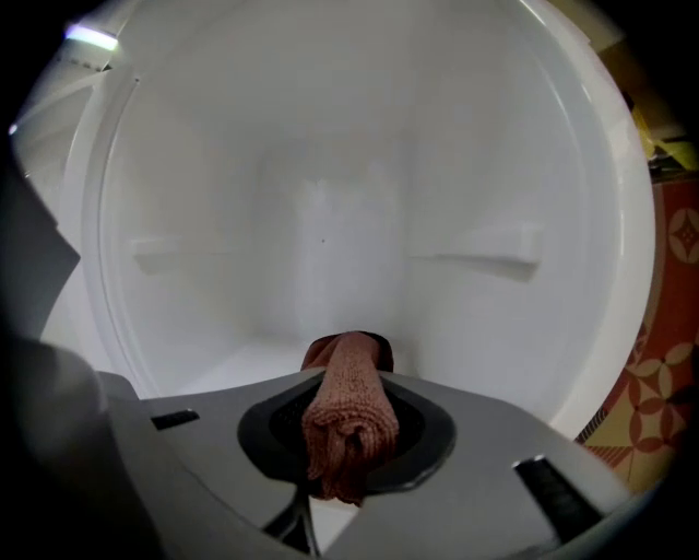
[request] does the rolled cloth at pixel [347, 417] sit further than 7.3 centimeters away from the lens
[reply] no
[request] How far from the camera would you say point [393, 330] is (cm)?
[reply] 19.2
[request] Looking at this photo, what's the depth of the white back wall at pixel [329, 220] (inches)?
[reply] 7.2
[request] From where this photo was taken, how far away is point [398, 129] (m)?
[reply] 0.138
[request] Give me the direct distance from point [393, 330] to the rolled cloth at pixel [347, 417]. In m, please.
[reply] 0.153
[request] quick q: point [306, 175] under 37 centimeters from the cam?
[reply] yes
